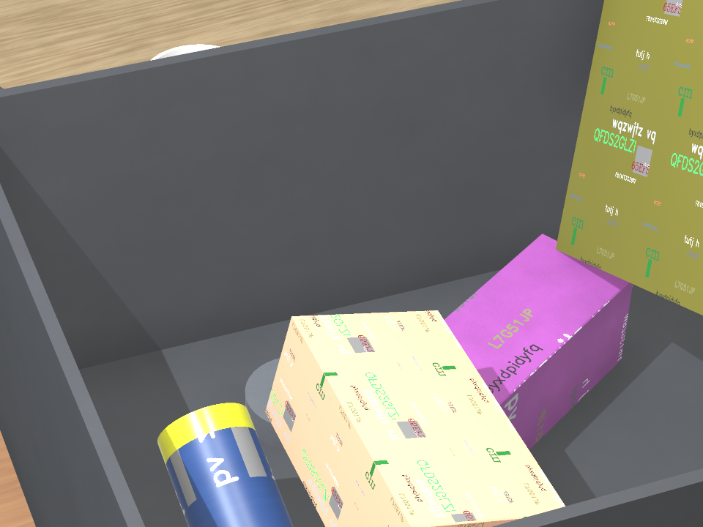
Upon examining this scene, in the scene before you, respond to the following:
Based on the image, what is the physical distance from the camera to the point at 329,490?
3.562 feet

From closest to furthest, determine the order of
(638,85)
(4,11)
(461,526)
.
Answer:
1. (461,526)
2. (638,85)
3. (4,11)

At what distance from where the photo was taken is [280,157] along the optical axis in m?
1.26

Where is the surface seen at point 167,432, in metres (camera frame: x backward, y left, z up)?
(-1.148, 0.101, -0.093)

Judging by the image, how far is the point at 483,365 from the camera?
1.22 metres

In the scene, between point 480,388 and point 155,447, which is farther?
point 155,447

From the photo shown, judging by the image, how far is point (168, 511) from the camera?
48.08 inches

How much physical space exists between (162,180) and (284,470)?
0.614ft

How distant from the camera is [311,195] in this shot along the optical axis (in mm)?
1292

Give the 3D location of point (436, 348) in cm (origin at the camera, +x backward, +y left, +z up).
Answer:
(-113.1, -4.6, -4.6)

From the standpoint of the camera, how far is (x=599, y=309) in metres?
1.26

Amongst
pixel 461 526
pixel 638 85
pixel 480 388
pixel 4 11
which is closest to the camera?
pixel 461 526

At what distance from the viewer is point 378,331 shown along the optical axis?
113.1 centimetres

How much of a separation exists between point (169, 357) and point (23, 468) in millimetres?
149

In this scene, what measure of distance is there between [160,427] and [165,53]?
29.5 centimetres

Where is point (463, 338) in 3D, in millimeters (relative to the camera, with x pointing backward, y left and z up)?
(-1240, -67, -44)

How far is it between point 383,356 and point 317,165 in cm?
20.2

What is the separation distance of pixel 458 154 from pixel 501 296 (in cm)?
10.3

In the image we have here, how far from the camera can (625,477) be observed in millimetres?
1253

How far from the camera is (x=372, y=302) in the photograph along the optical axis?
1.37 metres

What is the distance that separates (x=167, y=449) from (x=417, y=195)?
26.9cm

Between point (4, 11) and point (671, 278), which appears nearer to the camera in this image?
point (671, 278)
